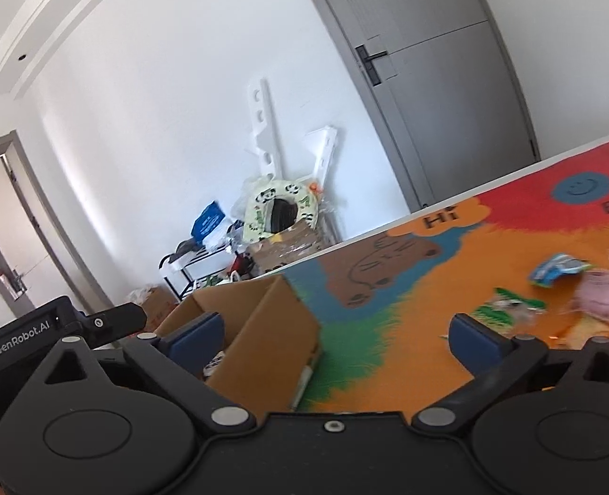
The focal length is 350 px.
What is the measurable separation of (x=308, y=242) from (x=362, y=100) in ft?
2.620

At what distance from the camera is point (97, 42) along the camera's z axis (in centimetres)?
176.0

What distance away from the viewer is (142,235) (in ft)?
7.775

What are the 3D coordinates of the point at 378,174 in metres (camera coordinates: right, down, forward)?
(0.407, -0.399, 1.892)

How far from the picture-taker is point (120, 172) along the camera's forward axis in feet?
7.103

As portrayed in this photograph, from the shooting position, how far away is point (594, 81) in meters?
0.822

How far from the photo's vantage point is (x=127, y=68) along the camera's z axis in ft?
5.990

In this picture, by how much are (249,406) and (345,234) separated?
1.868 m

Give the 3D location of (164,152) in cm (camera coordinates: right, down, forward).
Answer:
(-89.0, -58.3, 204.3)

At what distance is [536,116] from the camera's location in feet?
4.856

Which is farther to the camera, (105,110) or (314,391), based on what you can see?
(105,110)

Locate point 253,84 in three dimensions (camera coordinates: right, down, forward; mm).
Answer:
(-290, -880, 1774)

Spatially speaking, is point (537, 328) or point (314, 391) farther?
point (314, 391)

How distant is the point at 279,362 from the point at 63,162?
276.1 centimetres

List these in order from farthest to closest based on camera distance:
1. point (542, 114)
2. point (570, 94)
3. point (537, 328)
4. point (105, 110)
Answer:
1. point (105, 110)
2. point (542, 114)
3. point (570, 94)
4. point (537, 328)

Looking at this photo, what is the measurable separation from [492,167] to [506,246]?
168.4 centimetres

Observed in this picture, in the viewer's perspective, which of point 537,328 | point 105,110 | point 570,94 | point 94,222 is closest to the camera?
point 537,328

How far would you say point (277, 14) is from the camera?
5.180ft

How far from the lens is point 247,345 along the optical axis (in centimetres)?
27.2

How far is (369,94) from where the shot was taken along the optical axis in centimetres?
170.4

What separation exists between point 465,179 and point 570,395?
2002mm

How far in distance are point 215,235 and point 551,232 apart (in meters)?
1.940

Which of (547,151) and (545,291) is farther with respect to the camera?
(547,151)
